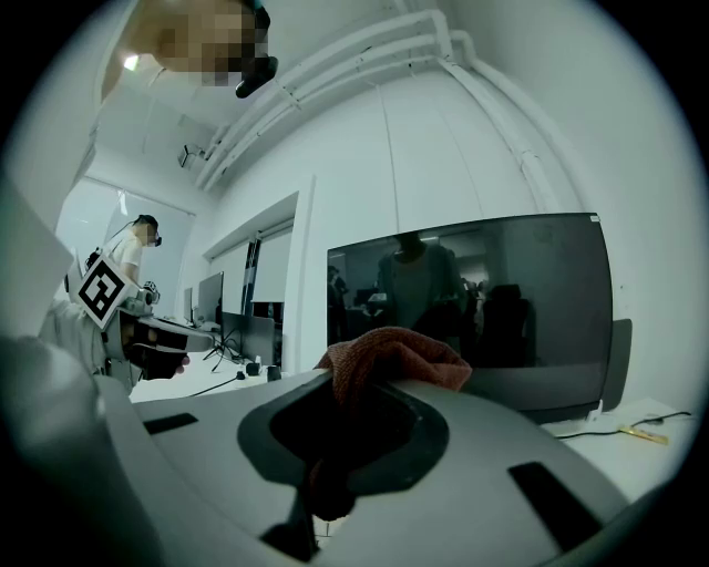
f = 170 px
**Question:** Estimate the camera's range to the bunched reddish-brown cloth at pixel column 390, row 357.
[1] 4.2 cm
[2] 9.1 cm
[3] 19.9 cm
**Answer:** [2]

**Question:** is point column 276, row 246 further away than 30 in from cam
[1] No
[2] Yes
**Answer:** [2]

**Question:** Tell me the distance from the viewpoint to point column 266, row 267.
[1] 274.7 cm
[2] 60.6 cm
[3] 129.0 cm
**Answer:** [3]

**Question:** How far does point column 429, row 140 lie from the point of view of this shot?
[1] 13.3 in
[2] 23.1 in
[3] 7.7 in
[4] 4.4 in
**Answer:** [2]

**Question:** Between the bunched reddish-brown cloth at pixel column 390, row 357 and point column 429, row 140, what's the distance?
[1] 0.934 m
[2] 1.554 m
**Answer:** [1]

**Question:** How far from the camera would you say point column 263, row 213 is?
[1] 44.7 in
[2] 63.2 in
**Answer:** [1]

